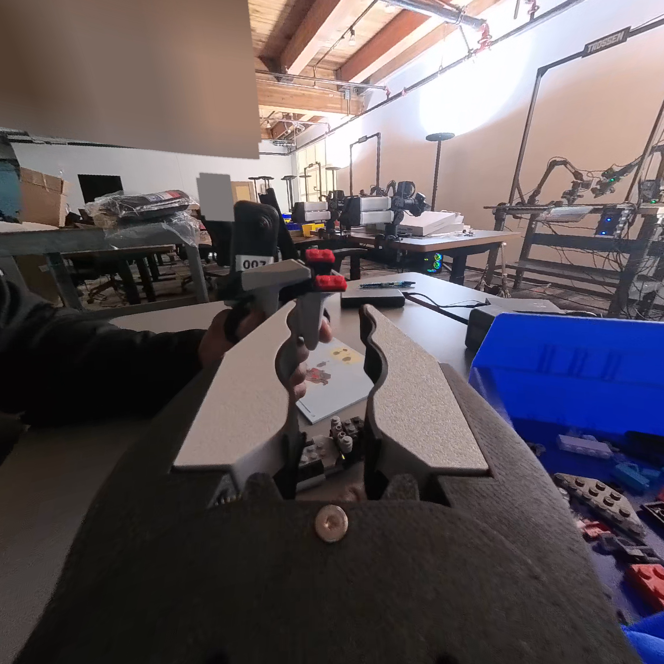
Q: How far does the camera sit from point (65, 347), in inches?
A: 10.9 inches
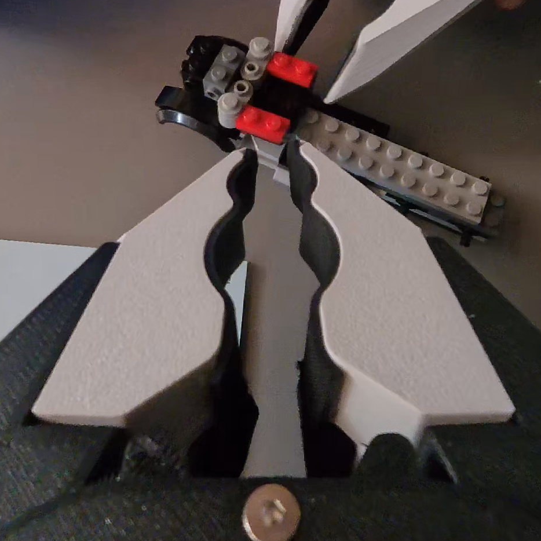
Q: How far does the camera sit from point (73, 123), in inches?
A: 6.8 inches
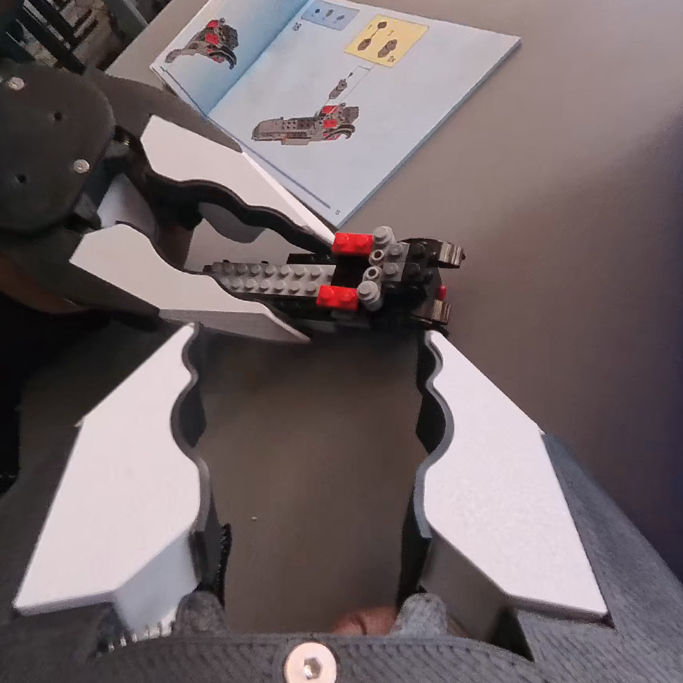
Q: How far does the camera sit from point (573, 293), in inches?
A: 6.5 inches
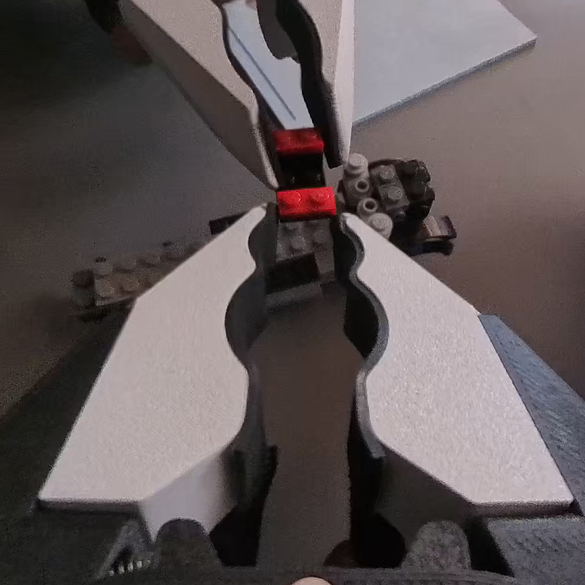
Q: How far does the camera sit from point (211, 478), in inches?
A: 2.8 inches
